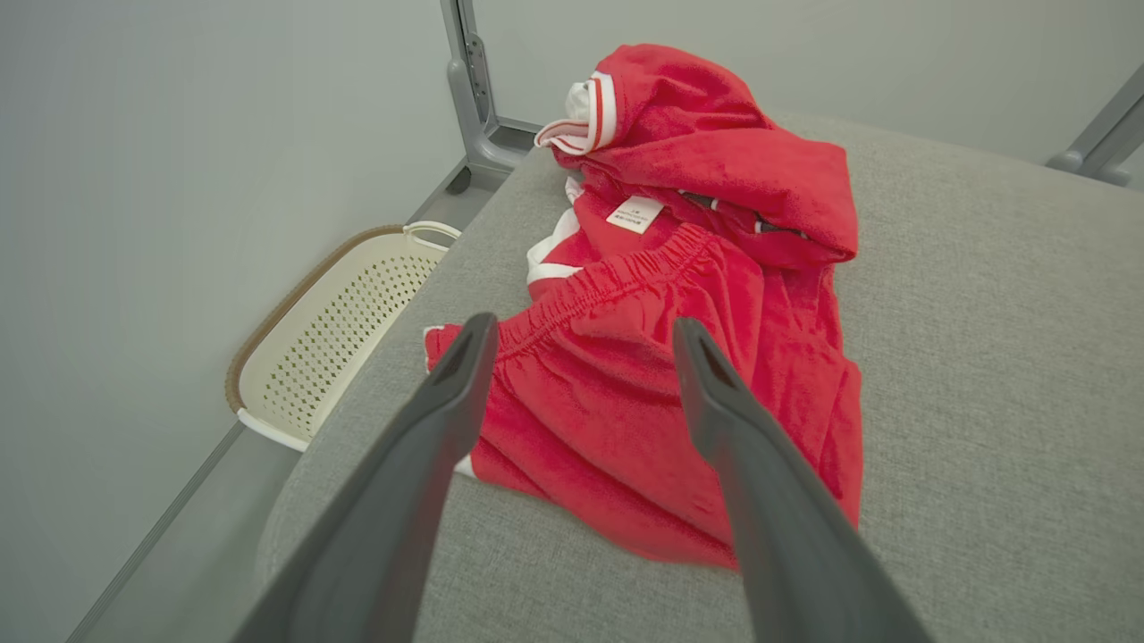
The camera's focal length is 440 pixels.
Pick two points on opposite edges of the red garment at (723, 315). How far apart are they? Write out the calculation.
Actual size ~ 16.4 cm
Endpoints: (529, 275), (841, 340)
Size in the image = sqrt((841 - 529)**2 + (340 - 275)**2) = 319 px
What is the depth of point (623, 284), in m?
0.171
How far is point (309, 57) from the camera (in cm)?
47.3
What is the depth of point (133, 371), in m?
0.390
